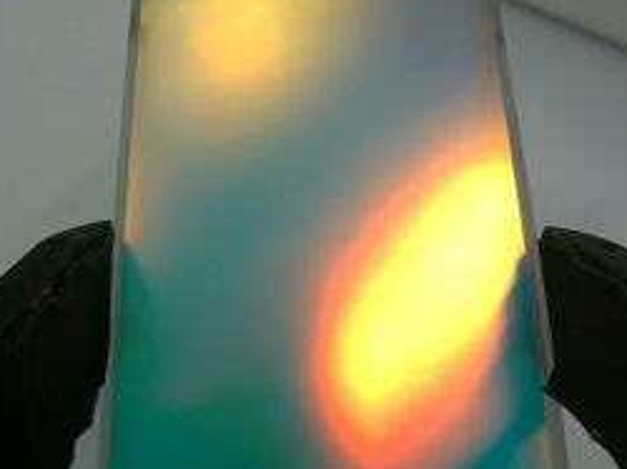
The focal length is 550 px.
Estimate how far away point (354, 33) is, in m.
0.096
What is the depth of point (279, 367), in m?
0.084
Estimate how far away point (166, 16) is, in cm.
9.8
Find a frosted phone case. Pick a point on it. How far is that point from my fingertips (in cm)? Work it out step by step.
Where the fingertips would meet: pixel (319, 275), depth ≈ 11.4 cm
Frosted phone case: pixel (329, 412), depth ≈ 8.2 cm
Forward = object depth - fingertip depth = 8.2 - 11.4 = -3.2 cm
Right of the fingertips ≈ -0.1 cm
Down from the fingertips ≈ 1.9 cm
Total distance = √(forward² + right² + down²) = √((-3.2)² + (-0.1)² + 1.9²) = 3.7 cm
